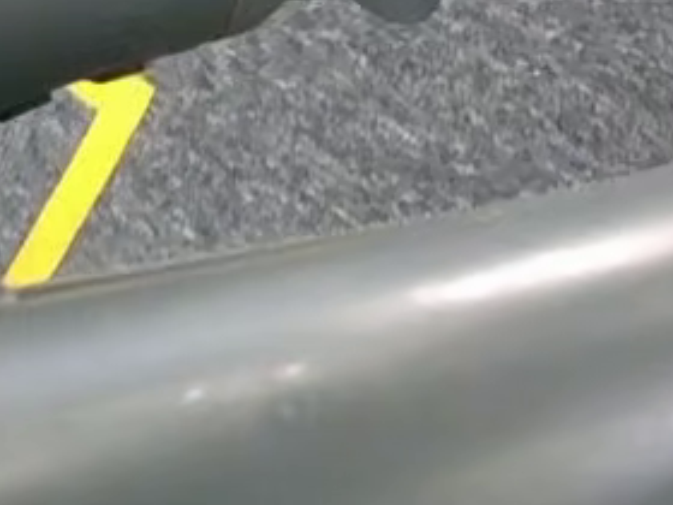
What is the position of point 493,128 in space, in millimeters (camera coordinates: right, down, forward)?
(94, -73, 610)

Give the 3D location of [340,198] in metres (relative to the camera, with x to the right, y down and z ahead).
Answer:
(0.005, -0.034, 0.656)

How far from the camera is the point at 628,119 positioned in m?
0.570

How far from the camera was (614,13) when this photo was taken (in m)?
0.580

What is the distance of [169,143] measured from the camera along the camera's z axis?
71.7cm

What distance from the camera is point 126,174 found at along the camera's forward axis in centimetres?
72.3

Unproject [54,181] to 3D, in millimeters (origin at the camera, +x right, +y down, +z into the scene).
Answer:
(-181, -48, 746)

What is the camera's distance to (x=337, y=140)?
659 millimetres

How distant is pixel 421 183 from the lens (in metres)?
0.628

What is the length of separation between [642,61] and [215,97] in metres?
0.284

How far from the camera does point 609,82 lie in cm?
57.7

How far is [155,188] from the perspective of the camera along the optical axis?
2.351ft

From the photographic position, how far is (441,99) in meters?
0.629
